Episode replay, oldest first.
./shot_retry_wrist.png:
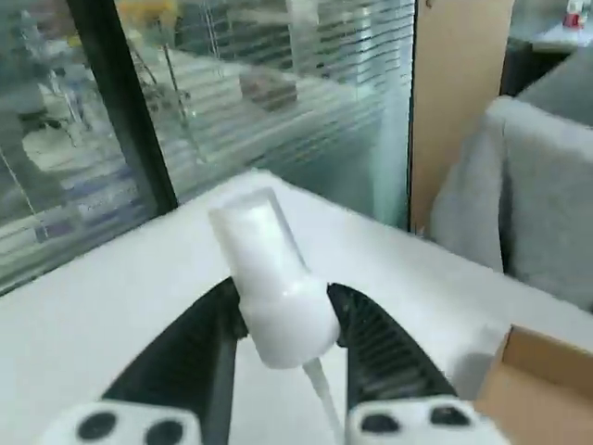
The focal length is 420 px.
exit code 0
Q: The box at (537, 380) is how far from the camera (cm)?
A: 36.5
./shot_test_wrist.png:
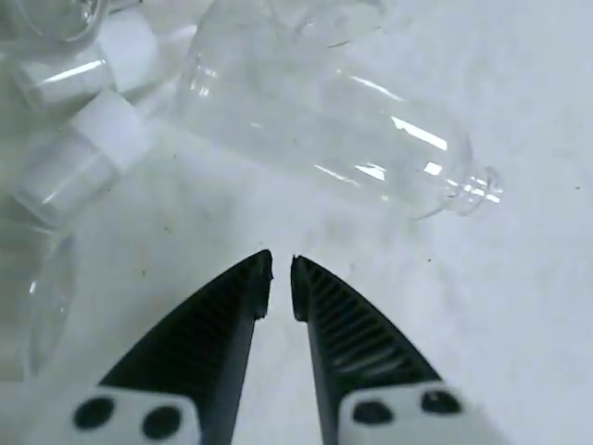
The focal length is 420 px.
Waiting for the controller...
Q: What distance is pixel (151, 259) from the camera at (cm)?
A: 15.4
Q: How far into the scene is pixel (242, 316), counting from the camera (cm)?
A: 10.8
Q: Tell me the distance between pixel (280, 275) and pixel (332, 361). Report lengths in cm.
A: 7.7
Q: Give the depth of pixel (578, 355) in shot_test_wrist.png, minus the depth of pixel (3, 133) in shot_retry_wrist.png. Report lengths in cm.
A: -29.3
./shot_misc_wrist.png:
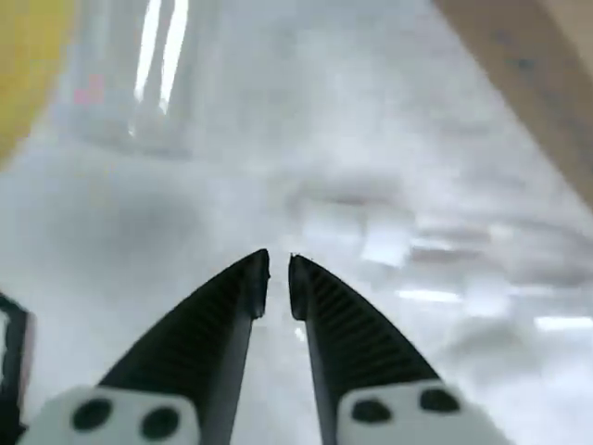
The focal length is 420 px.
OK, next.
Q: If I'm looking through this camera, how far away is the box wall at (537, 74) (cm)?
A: 15.0
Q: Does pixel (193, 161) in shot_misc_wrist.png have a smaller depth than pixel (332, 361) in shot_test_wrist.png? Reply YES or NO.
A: NO
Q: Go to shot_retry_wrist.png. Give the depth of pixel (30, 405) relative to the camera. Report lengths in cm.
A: 40.9
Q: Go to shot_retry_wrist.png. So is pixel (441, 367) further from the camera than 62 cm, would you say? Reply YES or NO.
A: NO
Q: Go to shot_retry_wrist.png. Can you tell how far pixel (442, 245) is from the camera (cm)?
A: 53.4
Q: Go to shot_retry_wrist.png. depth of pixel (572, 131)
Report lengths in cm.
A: 37.7
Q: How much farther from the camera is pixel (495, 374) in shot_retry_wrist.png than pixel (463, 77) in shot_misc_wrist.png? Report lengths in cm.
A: 22.1
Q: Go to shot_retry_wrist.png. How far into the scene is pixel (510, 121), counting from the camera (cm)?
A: 41.0
